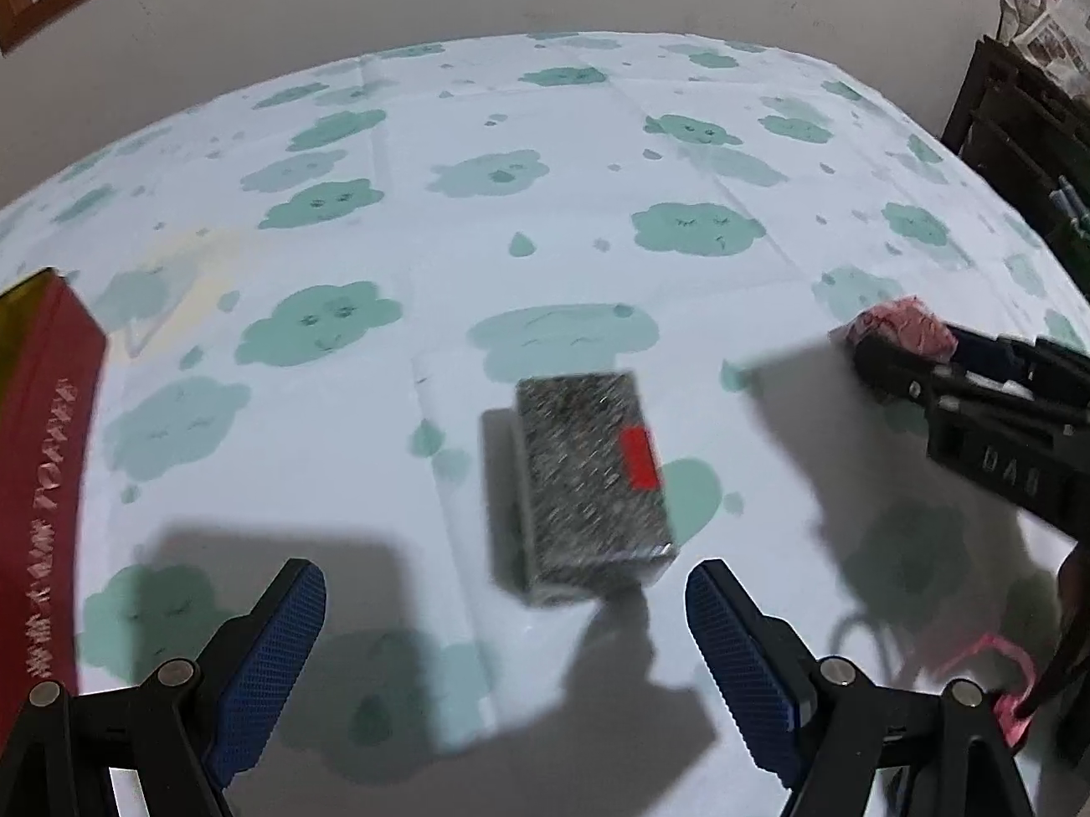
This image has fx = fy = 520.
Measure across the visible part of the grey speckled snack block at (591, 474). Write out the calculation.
True span ≈ 5.9 cm
Opposite edges: (581, 373), (604, 588)
Span in pixels = sqrt((604 - 581)^2 + (588 - 373)^2) = 216 px
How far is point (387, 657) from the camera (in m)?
0.13
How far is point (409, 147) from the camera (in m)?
0.27
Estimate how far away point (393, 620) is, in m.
0.13
